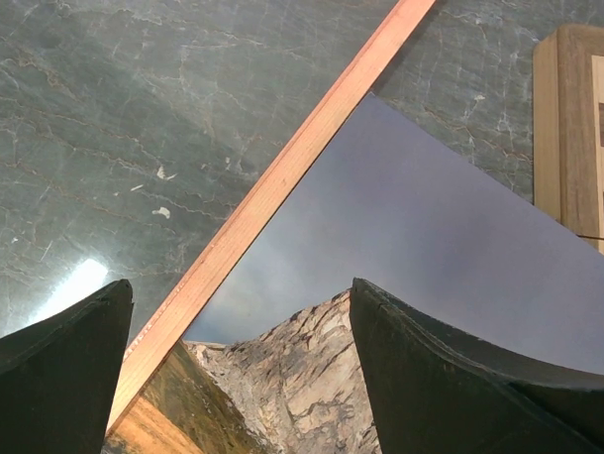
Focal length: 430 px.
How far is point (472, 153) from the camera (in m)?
0.282
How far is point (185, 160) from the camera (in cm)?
26.9
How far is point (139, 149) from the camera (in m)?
0.268
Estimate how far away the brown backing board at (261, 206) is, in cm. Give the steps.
Actual size ≈ 1.8 cm
Edge pixels: (247, 196), (272, 215)
Apparent size = √((272 - 247)² + (215 - 196)²) = 31 px
Distance from the camera = focal length × actual size / apparent size = 430 × 1.8 / 31 = 25.0 cm
